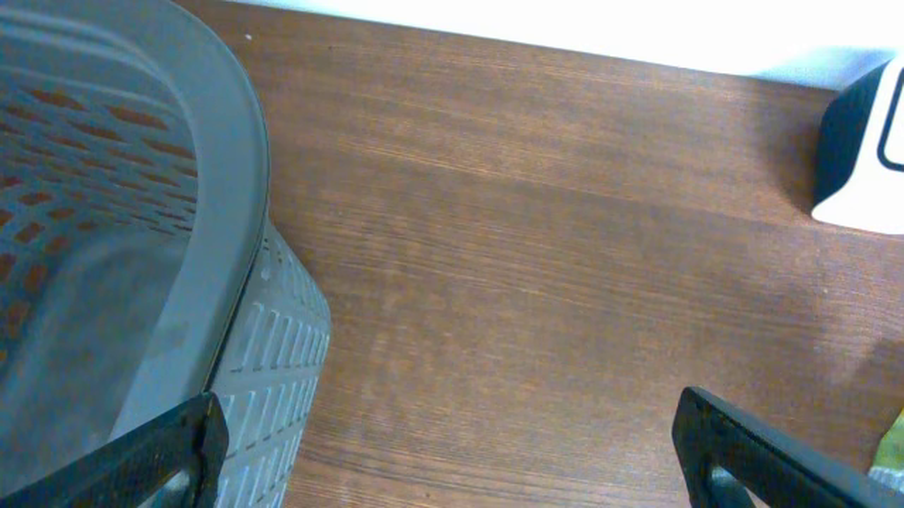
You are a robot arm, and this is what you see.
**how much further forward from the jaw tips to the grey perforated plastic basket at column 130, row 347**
8.8 inches

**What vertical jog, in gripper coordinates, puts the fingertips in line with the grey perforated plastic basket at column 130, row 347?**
Down: 6.1 inches

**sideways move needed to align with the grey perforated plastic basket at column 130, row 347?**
Left: 10.2 inches

